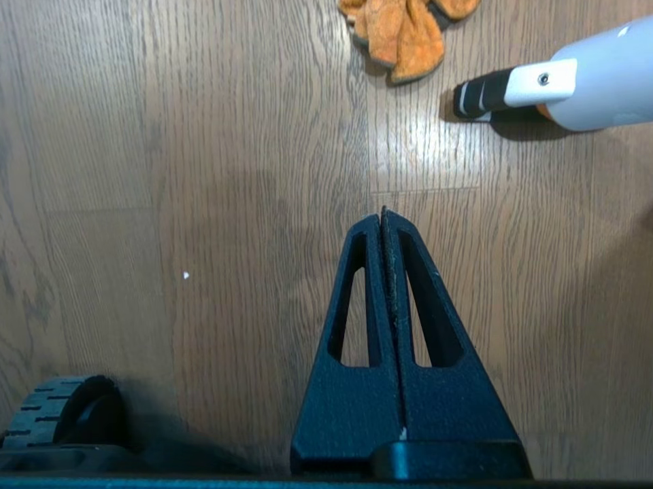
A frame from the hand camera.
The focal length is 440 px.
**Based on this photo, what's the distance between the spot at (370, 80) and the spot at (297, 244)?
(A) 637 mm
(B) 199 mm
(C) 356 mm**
(B) 199 mm

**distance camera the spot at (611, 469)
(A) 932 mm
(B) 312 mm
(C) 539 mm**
(C) 539 mm

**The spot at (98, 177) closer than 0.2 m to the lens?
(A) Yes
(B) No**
(B) No

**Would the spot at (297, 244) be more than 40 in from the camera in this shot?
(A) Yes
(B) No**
(B) No

